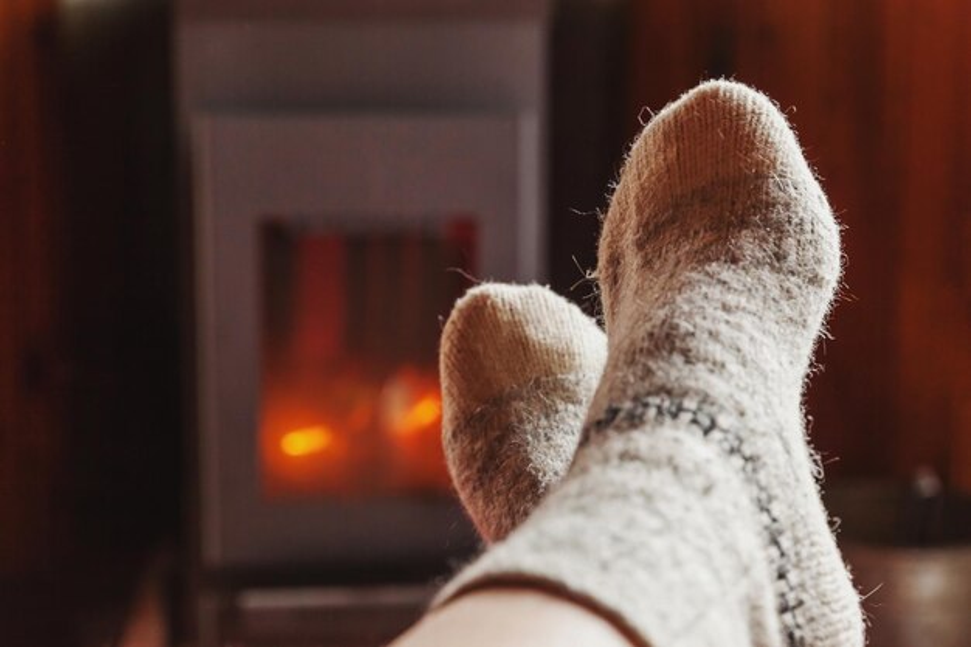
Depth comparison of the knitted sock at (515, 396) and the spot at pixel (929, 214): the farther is the spot at pixel (929, 214).
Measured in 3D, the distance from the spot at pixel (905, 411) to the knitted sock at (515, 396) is 0.45 m.
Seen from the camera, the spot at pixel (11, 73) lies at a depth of 1.34 m.
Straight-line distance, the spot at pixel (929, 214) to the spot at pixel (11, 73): 0.64 m.
